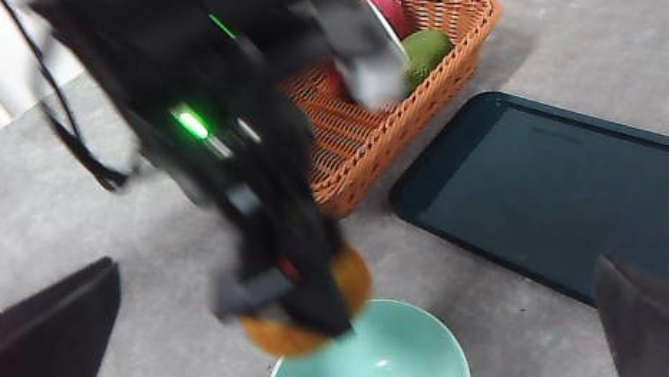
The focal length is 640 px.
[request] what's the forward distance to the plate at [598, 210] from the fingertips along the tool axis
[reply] 12.6 in.
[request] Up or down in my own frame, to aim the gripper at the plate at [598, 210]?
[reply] Move the gripper down.
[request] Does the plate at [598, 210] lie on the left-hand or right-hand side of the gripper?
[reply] For the plate at [598, 210], it's right.
